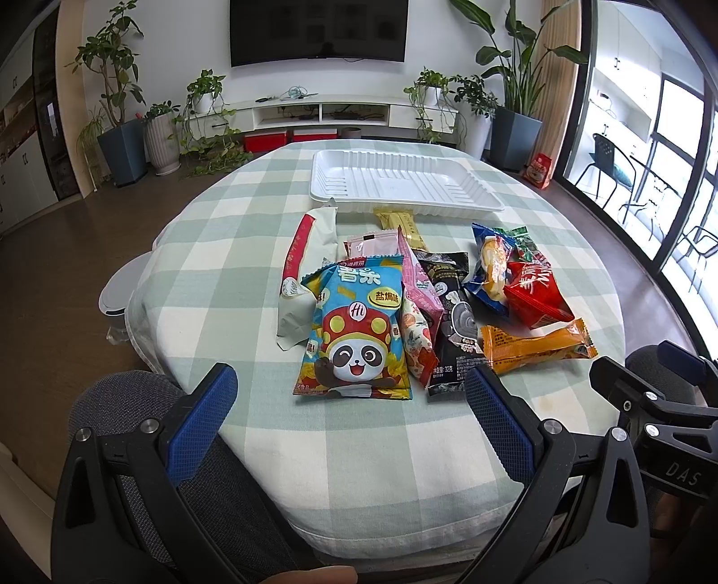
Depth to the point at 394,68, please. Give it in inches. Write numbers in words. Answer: Sixty-seven inches
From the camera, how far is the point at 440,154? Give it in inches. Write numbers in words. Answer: Twenty-two inches
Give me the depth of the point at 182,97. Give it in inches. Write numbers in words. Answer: Fifty-eight inches
